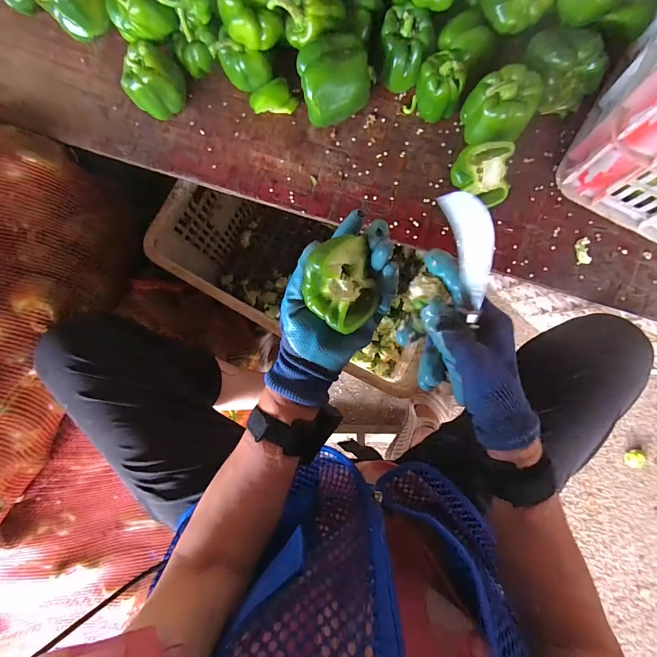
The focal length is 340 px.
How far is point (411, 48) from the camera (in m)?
0.426
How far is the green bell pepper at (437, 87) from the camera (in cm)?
45.1
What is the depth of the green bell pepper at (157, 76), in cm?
48.9
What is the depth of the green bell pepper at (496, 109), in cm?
43.6
